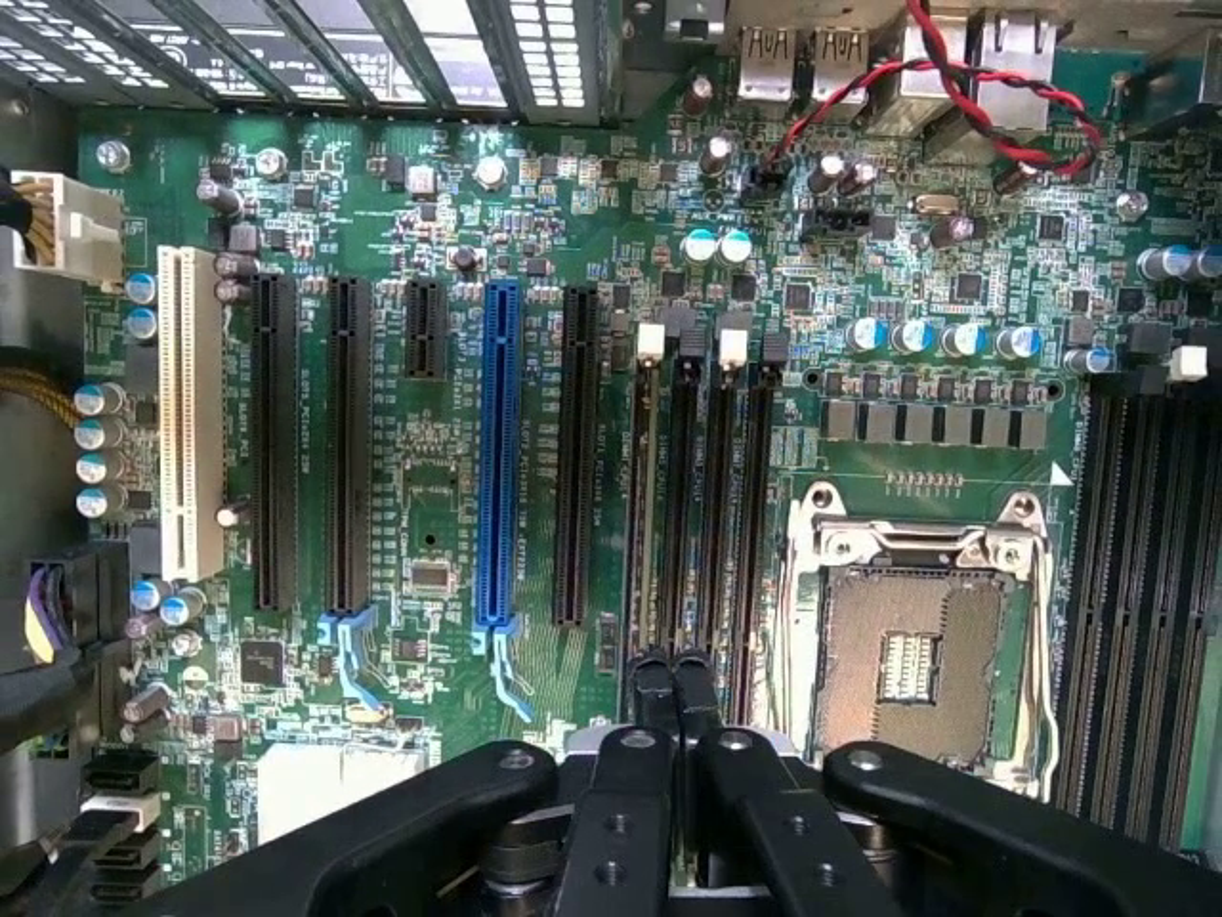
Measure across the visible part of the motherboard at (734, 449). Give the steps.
True size ~ 27.7 cm
Edges: (80, 499), (1103, 421)
Apparent size = sqrt((1103 - 80)**2 + (499 - 421)**2) = 1026 px
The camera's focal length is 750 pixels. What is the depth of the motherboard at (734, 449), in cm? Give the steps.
Depth = focal length * true size / apparent size = 750 * 27.7 / 1026 = 20.2 cm
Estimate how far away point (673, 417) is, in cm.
20.2
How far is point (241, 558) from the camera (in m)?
0.209
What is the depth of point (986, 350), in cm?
20.3
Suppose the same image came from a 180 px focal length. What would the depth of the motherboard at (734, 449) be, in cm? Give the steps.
Depth = focal length * true size / apparent size = 180 * 27.7 / 1026 = 4.9 cm
